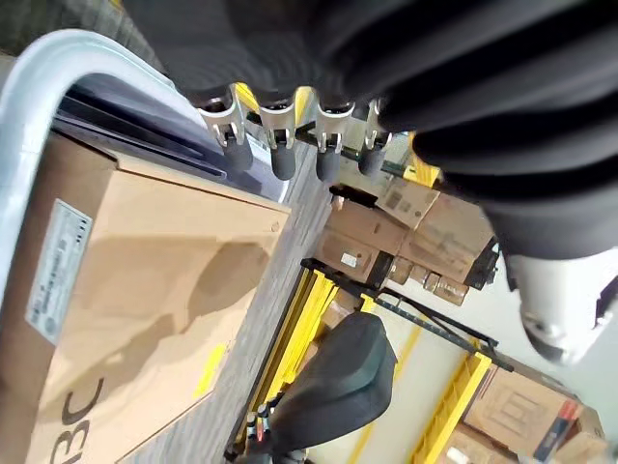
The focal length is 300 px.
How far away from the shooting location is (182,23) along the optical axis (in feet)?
0.207

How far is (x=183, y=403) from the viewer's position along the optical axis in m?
0.474

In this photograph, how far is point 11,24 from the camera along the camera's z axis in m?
0.469

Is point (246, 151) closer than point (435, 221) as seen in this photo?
Yes

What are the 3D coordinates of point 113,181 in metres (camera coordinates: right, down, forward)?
(-0.162, -0.054, 0.243)

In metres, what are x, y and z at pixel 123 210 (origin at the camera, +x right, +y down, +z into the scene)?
(-0.165, -0.032, 0.261)

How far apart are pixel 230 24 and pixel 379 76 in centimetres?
3.2

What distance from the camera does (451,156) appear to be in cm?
6.9

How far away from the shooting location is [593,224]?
0.065 m

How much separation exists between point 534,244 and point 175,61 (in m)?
0.100

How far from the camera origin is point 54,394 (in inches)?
10.73

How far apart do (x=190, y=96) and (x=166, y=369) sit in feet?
1.316

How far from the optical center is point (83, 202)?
0.248m

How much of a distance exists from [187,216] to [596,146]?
0.329 metres

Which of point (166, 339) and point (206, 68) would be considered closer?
point (206, 68)

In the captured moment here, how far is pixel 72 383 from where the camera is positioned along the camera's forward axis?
28.3 centimetres

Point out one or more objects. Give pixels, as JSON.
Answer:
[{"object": "cardboard box", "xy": [146, 291]}]

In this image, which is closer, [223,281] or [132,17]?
[132,17]
